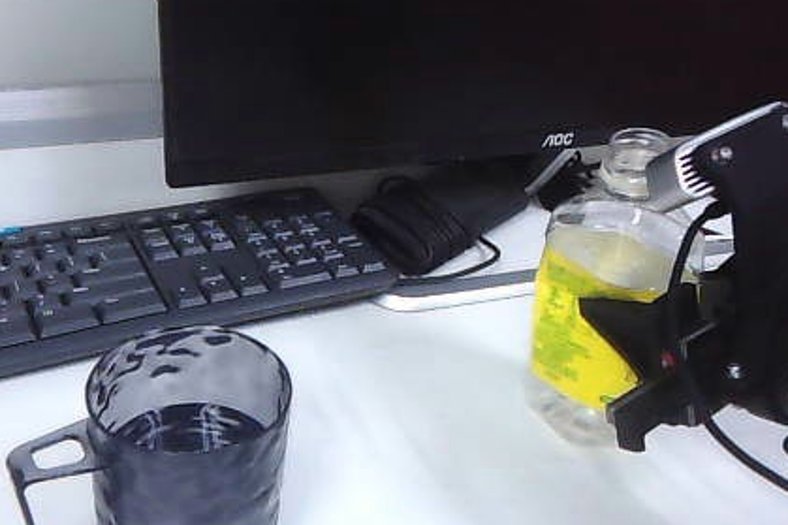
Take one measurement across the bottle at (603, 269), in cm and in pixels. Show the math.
Physical size ≈ 16.9 cm
Opposite edges: (552, 428), (648, 131)
Size in pixels = sqrt((648 - 552)^2 + (428 - 131)^2) = 312 px
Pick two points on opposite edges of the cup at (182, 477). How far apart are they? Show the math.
Physical size ≈ 9.7 cm
Opposite edges: (8, 460), (279, 488)
Size in pixels = sqrt((279 - 8)^2 + (488 - 460)^2) = 272 px
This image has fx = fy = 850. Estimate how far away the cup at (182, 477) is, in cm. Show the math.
Distance from the camera = focal length * physical size / size in pixels = 850 * 9.7 / 272 = 30.3 cm
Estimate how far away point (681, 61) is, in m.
0.60
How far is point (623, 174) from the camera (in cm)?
40.6
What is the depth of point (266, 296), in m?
0.51
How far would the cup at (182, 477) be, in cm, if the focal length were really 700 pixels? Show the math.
Distance from the camera = focal length * physical size / size in pixels = 700 * 9.7 / 272 = 25.0 cm
